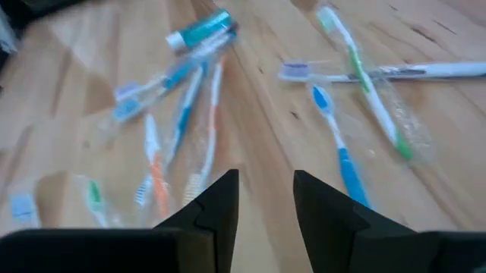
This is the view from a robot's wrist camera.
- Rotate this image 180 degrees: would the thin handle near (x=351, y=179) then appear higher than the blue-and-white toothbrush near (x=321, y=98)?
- yes
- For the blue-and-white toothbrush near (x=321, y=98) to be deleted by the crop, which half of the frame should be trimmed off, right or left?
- right
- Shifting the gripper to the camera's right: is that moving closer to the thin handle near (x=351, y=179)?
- yes
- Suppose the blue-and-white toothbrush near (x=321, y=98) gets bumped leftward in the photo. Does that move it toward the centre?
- yes
